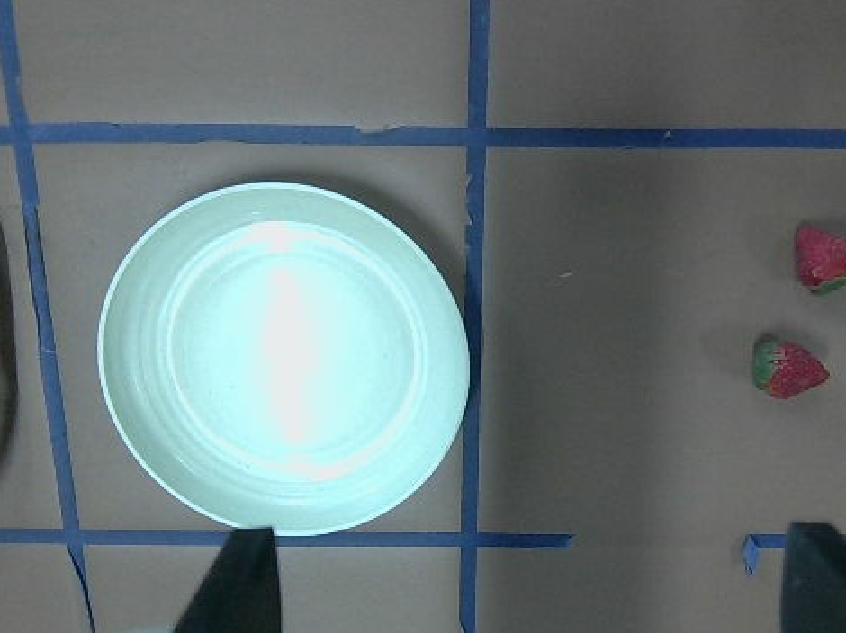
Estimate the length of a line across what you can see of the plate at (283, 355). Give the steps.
Real size ~ 19.7 cm
Edge pixels: (99, 329), (467, 386)
Size in pixels = sqrt((467 - 99)**2 + (386 - 329)**2) = 372 px
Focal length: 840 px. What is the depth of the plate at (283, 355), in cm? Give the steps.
Depth = focal length * real size / size in pixels = 840 * 19.7 / 372 = 44.5 cm
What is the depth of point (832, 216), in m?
0.45
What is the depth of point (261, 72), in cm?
42.8
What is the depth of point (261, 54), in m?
0.43
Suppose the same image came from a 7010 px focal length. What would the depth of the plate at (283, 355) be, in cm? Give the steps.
Depth = focal length * real size / size in pixels = 7010 * 19.7 / 372 = 371.2 cm
